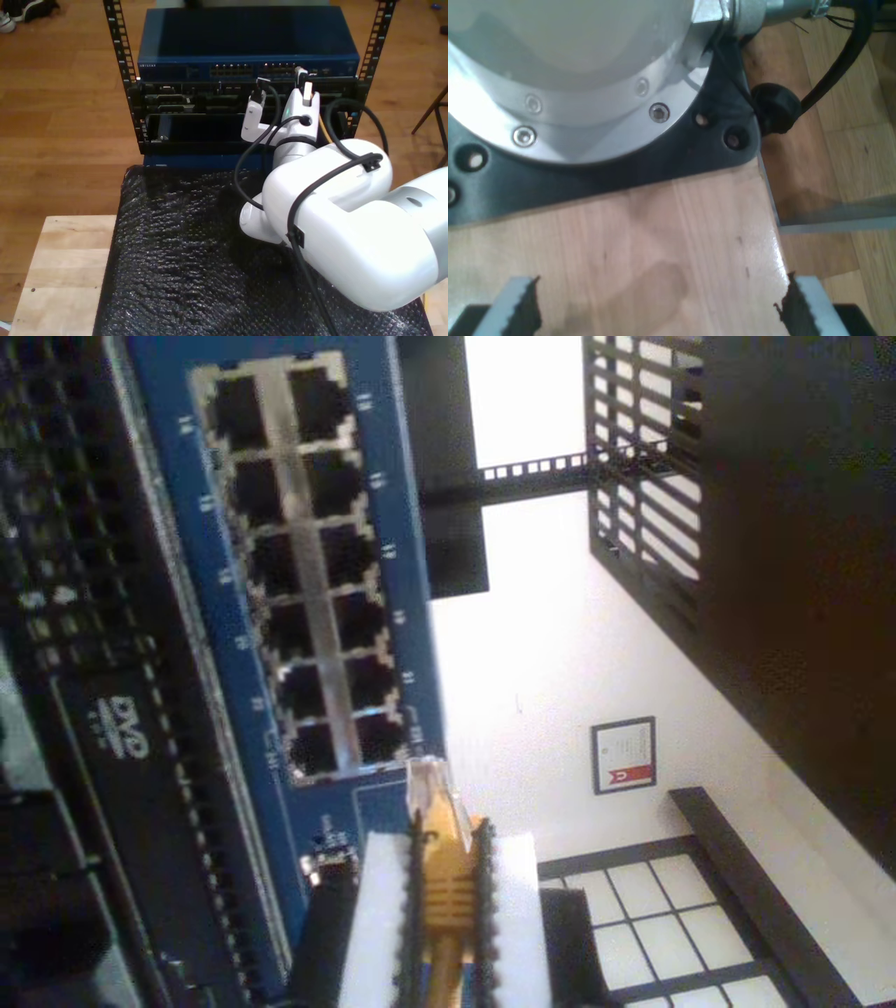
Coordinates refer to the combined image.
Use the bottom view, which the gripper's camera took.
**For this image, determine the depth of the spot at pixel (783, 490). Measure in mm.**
336 mm

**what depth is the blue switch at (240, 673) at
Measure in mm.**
175 mm

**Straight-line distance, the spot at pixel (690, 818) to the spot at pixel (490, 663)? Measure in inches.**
62.5 in

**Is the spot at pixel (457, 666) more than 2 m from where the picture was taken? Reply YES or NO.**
YES

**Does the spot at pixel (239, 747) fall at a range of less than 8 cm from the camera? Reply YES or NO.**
NO

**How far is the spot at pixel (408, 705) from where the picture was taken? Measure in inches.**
7.3 in

